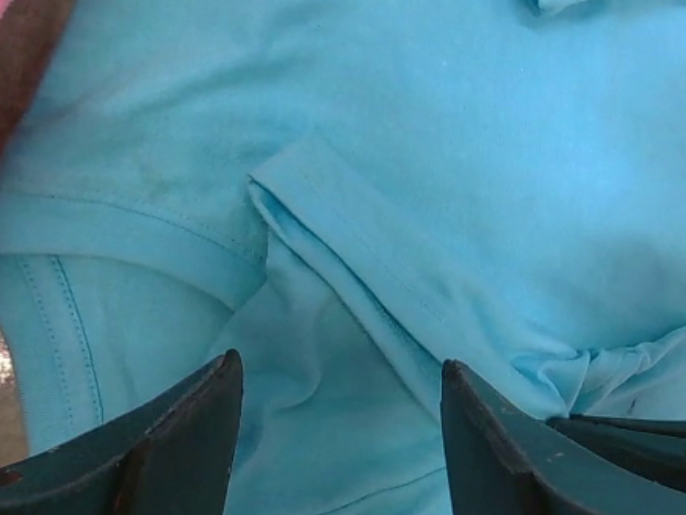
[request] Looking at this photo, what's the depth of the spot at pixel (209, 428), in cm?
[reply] ~11.8cm
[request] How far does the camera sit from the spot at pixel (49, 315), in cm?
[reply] ~18.6cm
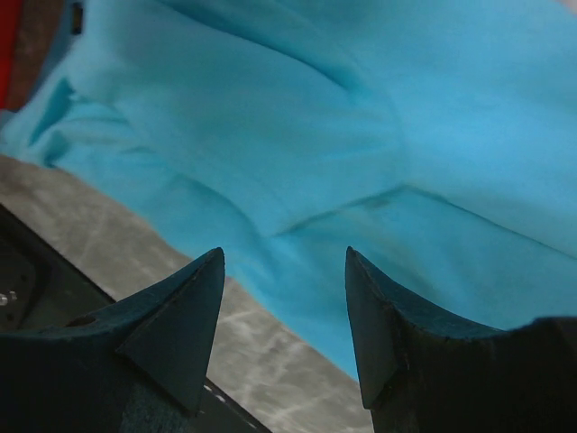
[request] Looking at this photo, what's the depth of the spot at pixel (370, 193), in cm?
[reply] ~17.5cm
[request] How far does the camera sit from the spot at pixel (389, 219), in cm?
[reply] ~17.9cm
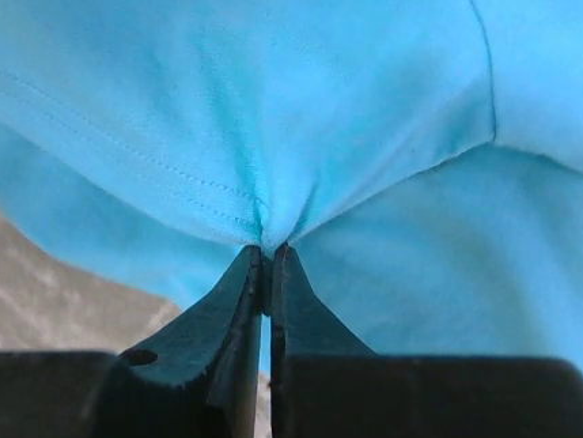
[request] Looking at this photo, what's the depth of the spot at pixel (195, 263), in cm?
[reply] ~16.9cm
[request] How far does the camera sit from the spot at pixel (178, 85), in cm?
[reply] ~14.0cm
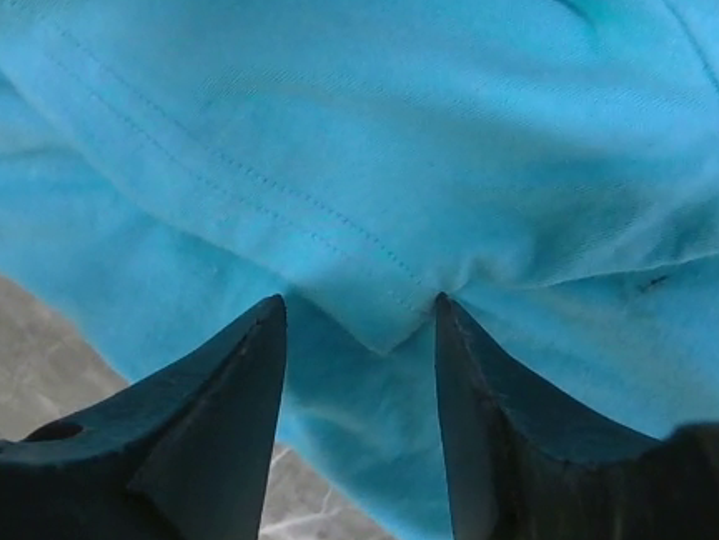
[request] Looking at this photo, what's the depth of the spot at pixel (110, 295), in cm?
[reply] ~16.5cm
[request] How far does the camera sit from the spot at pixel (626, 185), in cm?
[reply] ~11.5cm
